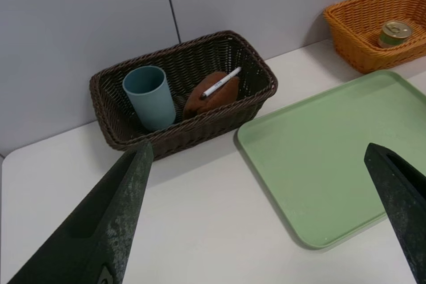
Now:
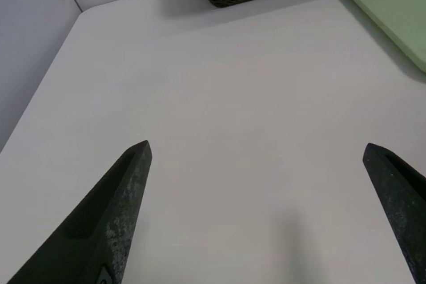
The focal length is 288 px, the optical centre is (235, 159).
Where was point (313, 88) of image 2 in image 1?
[240, 258]
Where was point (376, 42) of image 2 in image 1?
[272, 208]
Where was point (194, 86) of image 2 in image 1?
[155, 263]
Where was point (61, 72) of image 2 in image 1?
[19, 253]
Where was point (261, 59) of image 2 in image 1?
[199, 230]
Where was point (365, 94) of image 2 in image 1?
[272, 261]
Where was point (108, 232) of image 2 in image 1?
on the gripper
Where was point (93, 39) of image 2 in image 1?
[36, 203]
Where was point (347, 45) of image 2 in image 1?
[255, 211]
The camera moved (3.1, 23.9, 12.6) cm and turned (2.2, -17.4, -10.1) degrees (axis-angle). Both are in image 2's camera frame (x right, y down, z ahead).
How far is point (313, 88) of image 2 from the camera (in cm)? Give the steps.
Same point in image 1: (240, 258)
Lens distortion: small
Without the rotation = (240, 258) rotated by (-2.2, 17.4, 10.1) degrees = (311, 283)
Shift in y = 283 − 88 = 195 px
Pixels from centre = 283 − 159 = 124 px
Depth = (focal length × move down − pixels from centre × move ahead) / shift = (288 × 23.9 − 124 × 12.6) / 195 = (6883.2 − 1562.4) / 195 = 5320.8 / 195 = 27.3 cm
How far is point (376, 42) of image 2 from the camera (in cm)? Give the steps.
Same point in image 1: (272, 208)
Lens distortion: small
Without the rotation = (272, 208) rotated by (-2.2, 17.4, 10.1) degrees = (356, 239)
Shift in y = 239 − 42 = 197 px
Pixels from centre = 239 − 159 = 80 px
Depth = (focal length × move down − pixels from centre × move ahead) / shift = (288 × 23.9 − 80 × 12.6) / 197 = (6883.2 − 1008) / 197 = 5875.2 / 197 = 29.8 cm
